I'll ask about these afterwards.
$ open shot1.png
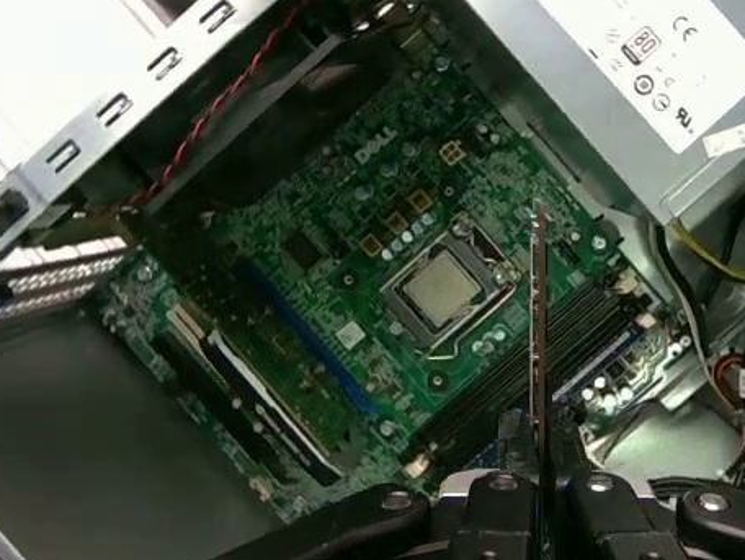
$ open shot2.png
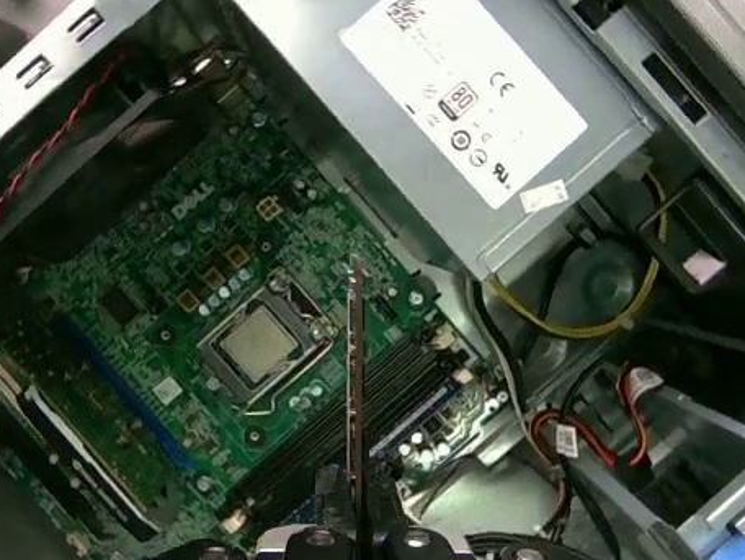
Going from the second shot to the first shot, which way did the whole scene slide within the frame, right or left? right
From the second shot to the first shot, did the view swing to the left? yes
